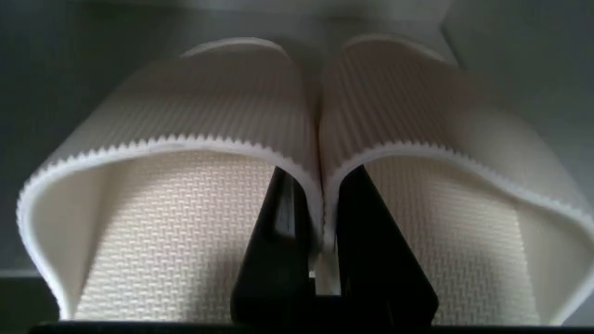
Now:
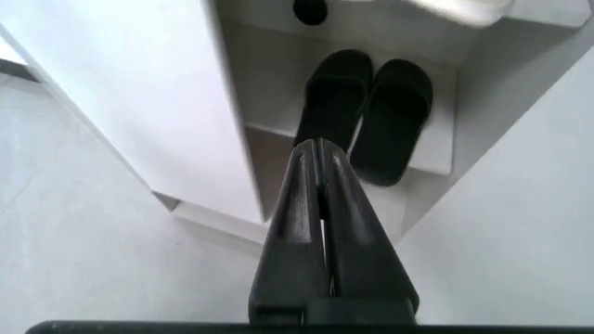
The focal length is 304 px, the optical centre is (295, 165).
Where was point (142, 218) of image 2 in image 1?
out of view
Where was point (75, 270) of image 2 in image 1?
out of view
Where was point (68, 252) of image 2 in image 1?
out of view
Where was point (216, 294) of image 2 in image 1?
out of view
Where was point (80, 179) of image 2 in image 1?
out of view
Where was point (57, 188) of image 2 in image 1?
out of view
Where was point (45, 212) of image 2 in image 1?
out of view
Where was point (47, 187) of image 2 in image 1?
out of view
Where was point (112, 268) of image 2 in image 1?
out of view
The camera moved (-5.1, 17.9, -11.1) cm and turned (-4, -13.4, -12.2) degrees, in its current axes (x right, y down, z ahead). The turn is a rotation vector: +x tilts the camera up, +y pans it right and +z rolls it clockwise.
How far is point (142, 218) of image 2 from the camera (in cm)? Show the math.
Same point in image 1: out of view, so can't triangulate
Depth ≈ 85.1 cm
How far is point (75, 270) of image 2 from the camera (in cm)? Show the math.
Same point in image 1: out of view, so can't triangulate
Depth ≈ 78.5 cm
